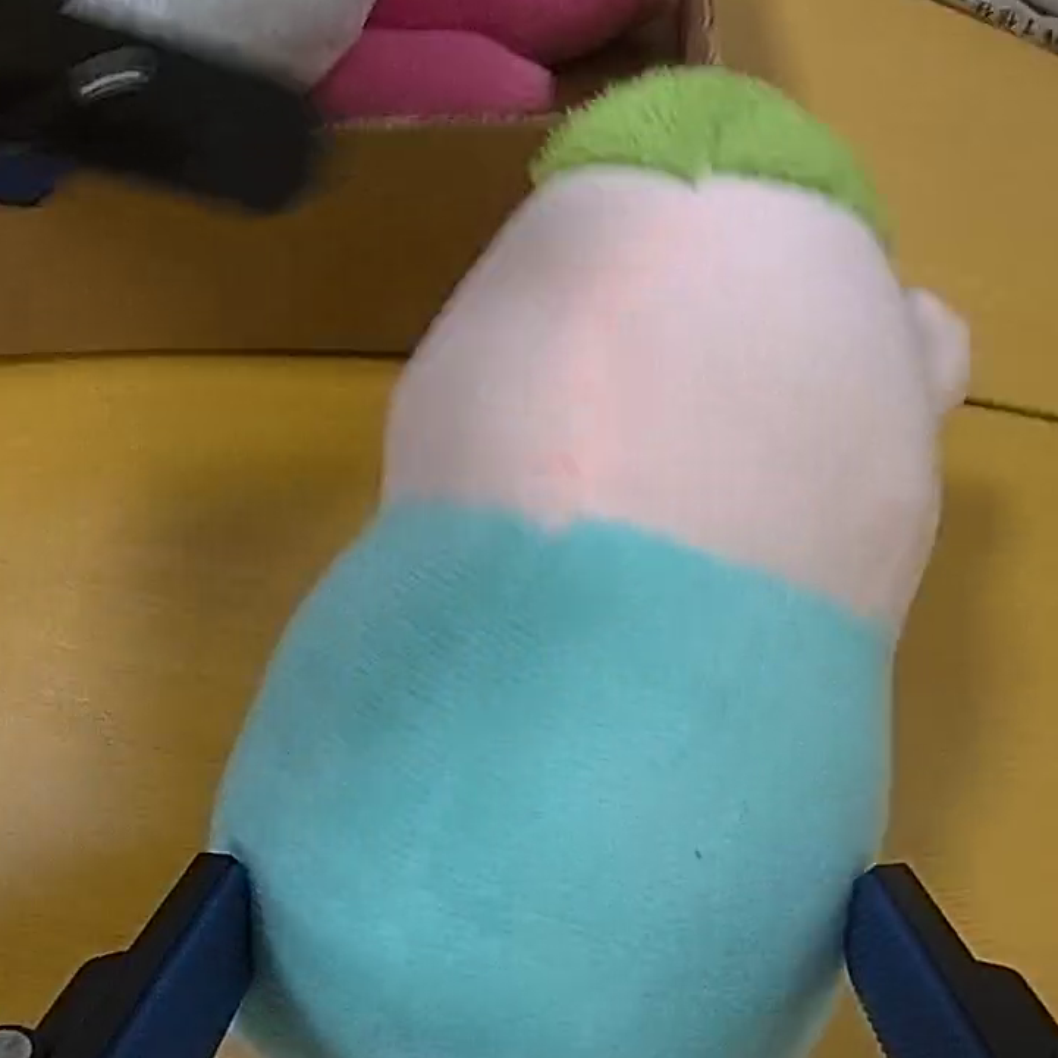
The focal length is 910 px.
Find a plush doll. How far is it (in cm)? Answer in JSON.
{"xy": [593, 636], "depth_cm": 10.7}
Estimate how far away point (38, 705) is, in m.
0.20
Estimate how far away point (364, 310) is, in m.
0.24
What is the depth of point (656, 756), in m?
0.10
